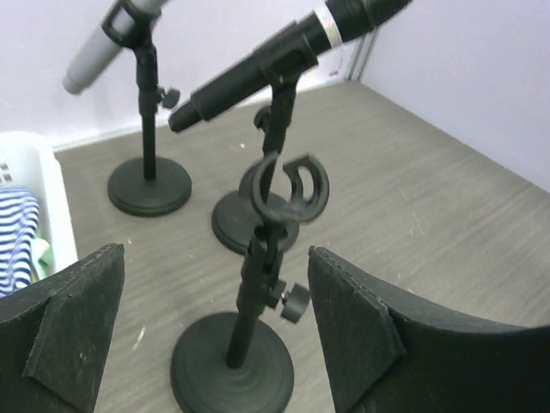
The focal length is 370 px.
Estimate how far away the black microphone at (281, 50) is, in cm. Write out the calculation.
Physical size ≈ 3.9 cm
Endpoints: (273, 36), (297, 75)
Size in pixels = √((297 − 273)² + (75 − 36)²) = 46 px
Distance = focal length × physical size ÷ size in pixels = 370 × 3.9 ÷ 46 = 31.4 cm
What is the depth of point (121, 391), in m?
0.32
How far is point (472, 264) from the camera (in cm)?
46.9
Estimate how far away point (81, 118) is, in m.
0.57
